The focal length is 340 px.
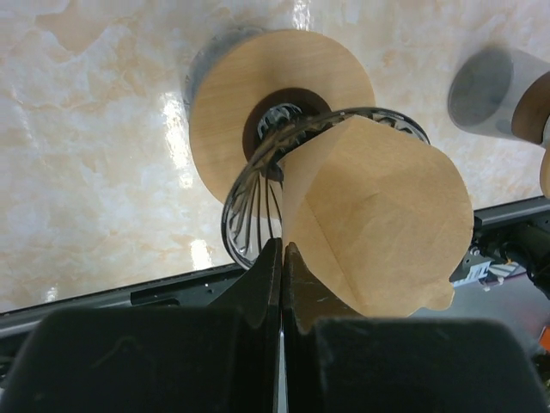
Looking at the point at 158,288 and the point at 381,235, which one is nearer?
the point at 381,235

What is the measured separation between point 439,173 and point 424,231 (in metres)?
0.025

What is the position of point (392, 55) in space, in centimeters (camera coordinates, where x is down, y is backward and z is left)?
(-14.3, -31.5, -10.7)

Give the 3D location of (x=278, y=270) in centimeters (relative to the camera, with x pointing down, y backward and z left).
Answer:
(2.0, -10.7, 0.0)

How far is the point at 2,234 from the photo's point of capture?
0.290 meters

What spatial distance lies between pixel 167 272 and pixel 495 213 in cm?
45.9

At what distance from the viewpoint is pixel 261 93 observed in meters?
0.190

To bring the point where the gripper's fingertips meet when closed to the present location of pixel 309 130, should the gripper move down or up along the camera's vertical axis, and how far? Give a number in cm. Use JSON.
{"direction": "up", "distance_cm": 5.4}

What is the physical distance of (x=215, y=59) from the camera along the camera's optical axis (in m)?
0.271

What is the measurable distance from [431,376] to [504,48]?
431 millimetres

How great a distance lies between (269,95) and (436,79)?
0.237m

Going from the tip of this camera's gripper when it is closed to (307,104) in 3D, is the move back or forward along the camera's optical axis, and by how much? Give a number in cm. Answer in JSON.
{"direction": "forward", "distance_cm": 5.2}

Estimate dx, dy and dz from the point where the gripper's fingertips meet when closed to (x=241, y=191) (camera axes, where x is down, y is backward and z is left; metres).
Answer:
(-0.026, 0.002, 0.018)

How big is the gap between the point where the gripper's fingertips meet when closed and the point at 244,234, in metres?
0.027

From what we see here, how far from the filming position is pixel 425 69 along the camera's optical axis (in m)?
0.334

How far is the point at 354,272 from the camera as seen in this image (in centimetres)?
15.3

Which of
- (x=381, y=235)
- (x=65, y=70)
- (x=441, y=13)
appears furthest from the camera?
(x=441, y=13)

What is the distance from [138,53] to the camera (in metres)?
0.252

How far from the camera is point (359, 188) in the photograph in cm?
14.0

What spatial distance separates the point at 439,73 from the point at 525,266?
32.9 cm

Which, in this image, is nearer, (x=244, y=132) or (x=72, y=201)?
(x=244, y=132)

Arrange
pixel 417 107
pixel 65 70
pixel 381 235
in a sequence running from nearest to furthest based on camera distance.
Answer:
1. pixel 381 235
2. pixel 65 70
3. pixel 417 107

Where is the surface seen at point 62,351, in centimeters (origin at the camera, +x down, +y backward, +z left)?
(1.4, -3.2, 2.1)

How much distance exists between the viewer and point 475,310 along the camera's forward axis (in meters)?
0.615

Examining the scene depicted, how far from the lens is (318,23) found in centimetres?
28.1

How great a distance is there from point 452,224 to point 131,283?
1.070ft

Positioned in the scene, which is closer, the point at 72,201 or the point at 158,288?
the point at 72,201
